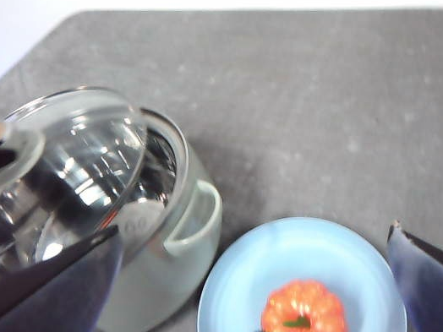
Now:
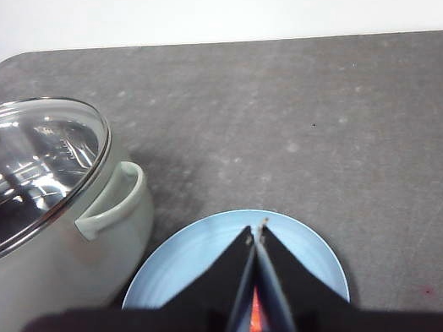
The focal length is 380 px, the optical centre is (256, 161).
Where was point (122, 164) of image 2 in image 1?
[199, 183]
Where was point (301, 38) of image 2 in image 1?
[366, 8]
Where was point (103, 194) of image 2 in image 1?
[185, 214]
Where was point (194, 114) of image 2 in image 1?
[253, 98]
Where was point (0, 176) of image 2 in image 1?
[85, 171]
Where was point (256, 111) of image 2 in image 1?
[317, 100]
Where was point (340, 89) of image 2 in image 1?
[407, 78]
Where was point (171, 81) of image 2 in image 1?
[229, 56]
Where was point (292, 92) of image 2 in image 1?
[355, 78]
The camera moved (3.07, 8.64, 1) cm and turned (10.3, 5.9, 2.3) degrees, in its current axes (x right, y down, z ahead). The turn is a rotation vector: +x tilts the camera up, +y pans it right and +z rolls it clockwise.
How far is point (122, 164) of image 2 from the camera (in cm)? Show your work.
In image 1: (199, 183)
Lens distortion: small
Corrected for the turn = (199, 183) rotated by (-10.3, -5.9, -2.3) degrees = (158, 258)
Disparity in y = 258 - 164 = 94 px
Pixels from centre = 258 - 161 = 97 px
Depth = (focal length * move down - pixels from centre * move ahead) / disparity = (380 * 8.64 - 97 * 1) / 94 = (3283.2 - 97) / 94 = 3186.2 / 94 = 33.9 cm
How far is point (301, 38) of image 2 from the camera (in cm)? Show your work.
In image 1: (366, 8)
Lens distortion: small
Corrected for the turn = (366, 8) rotated by (-10.3, -5.9, -2.3) degrees = (316, 82)
Disparity in y = 82 - 38 = 44 px
Pixels from centre = 82 - 161 = -79 px
Depth = (focal length * move down - pixels from centre * move ahead) / disparity = (380 * 8.64 - (-79) * 1) / 44 = (3283.2 - (-79)) / 44 = 3362.2 / 44 = 76.4 cm
